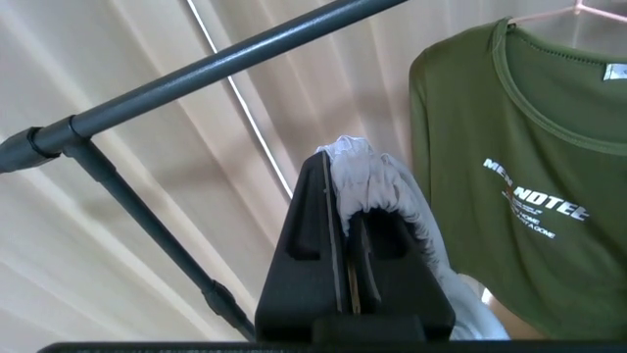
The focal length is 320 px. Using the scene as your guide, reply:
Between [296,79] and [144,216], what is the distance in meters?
0.27

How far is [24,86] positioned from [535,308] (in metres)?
0.85

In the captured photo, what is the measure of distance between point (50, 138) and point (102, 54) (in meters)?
0.19

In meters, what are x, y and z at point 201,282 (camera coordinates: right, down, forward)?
(-0.139, 0.133, 0.400)

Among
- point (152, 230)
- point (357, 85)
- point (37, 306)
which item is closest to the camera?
point (152, 230)

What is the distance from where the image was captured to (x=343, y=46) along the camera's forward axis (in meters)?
0.45

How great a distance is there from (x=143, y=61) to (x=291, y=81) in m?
0.20

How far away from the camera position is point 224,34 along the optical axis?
1.352 ft

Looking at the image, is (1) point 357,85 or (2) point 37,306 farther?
(2) point 37,306

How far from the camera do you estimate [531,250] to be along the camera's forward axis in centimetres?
47.9

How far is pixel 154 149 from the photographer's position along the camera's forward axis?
498 mm

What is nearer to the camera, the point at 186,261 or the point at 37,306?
the point at 186,261

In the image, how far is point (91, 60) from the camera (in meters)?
0.41

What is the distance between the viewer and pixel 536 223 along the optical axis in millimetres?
427

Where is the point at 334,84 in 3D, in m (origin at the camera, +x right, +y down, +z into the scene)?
(0.034, -0.137, 0.472)

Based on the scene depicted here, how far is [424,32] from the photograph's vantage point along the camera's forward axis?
457 millimetres

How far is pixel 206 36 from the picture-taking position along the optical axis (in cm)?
40.6

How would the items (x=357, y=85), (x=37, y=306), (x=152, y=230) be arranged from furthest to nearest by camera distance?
(x=37, y=306), (x=357, y=85), (x=152, y=230)

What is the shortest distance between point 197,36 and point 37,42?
197mm

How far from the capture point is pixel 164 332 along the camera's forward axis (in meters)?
0.86

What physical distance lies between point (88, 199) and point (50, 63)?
24.1cm

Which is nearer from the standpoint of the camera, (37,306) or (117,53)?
(117,53)

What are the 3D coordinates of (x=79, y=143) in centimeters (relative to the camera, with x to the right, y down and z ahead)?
(-20.8, -3.0, 28.2)
